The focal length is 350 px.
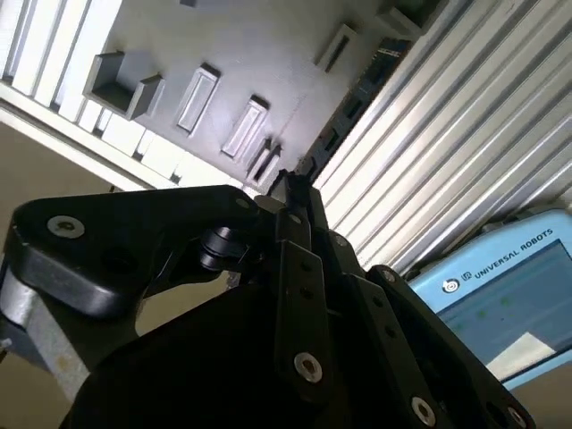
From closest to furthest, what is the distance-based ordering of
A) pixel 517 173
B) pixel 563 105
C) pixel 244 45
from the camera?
pixel 244 45 < pixel 563 105 < pixel 517 173

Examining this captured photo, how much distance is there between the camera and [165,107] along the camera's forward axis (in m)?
0.302

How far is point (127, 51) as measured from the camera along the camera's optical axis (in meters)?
0.284

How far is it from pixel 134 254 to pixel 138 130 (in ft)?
0.913

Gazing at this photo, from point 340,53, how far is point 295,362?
255 millimetres

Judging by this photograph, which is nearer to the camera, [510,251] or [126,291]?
[126,291]

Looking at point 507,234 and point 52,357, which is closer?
point 52,357

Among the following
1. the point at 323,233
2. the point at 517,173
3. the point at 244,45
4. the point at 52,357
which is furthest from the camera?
the point at 517,173

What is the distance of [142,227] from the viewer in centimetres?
8.1

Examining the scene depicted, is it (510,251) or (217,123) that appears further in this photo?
(510,251)

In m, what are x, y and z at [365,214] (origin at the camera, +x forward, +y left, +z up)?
(0.358, -0.081, 0.000)

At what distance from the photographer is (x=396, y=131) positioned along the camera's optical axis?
0.319 m

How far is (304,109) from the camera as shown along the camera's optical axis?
0.304 m

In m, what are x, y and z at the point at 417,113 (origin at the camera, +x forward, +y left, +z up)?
(0.311, -0.117, 0.089)

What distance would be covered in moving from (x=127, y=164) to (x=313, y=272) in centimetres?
29.7

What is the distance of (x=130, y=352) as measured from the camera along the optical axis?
6.0cm

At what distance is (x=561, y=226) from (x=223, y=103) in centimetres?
32.7

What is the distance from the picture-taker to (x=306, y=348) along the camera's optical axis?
0.067 m

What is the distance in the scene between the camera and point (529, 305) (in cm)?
37.0

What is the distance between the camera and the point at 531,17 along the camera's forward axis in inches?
10.84

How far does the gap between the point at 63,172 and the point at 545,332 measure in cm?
53.7

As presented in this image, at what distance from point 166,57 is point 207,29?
0.041m

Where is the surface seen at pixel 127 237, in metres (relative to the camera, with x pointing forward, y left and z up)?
(0.076, 0.034, -0.005)
